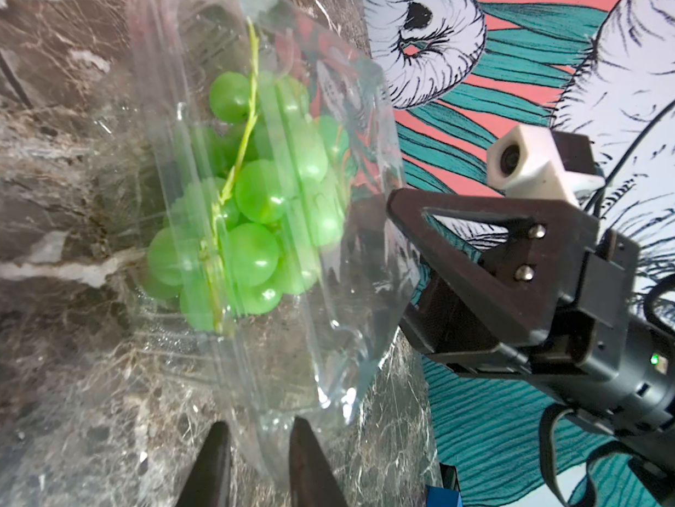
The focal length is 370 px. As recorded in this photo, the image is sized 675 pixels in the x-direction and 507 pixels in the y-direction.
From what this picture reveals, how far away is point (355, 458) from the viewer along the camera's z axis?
29.0 cm

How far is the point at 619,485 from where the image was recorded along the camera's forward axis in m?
0.538

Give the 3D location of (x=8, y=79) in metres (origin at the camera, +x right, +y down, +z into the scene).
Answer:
(-0.099, -0.049, 0.090)

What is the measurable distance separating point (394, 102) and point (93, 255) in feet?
1.806

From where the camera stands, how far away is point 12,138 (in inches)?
3.53

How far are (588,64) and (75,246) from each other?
590mm

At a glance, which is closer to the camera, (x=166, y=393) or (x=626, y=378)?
(x=166, y=393)

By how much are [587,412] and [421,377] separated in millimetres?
289

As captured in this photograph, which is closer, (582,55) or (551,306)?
(551,306)

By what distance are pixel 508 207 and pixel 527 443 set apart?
481 millimetres

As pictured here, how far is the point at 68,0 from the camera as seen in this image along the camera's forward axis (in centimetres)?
11.0

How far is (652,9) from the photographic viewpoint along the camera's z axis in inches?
19.06

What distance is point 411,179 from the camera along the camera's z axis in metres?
0.591

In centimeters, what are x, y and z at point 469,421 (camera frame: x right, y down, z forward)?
(17.5, 22.0, 59.0)

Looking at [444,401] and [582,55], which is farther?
[444,401]

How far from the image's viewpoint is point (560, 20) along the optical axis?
0.512 m

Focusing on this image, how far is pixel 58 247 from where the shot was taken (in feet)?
0.328
